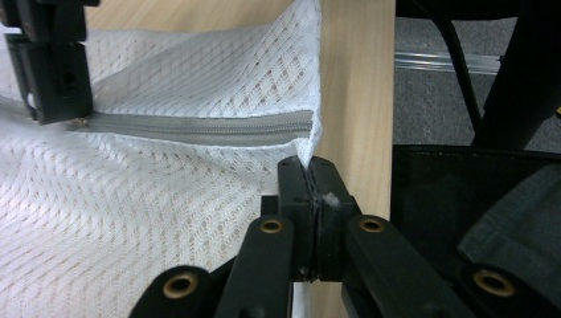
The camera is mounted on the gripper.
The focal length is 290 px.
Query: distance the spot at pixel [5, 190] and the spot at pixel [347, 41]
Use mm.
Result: 218
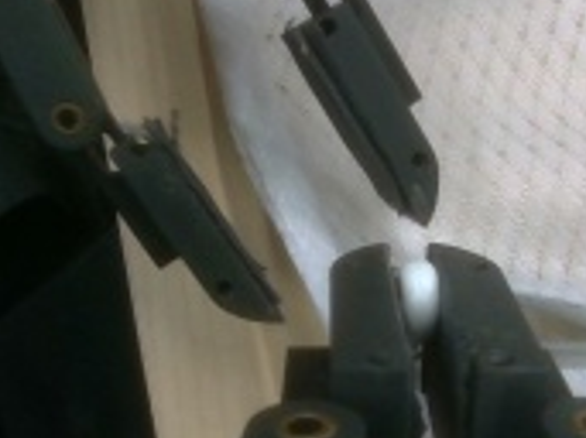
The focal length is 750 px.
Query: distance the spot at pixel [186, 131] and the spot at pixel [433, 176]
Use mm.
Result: 65
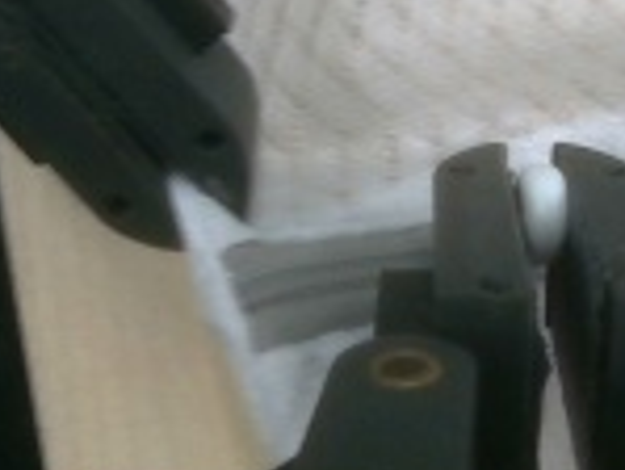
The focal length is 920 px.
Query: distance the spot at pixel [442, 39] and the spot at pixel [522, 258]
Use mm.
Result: 69
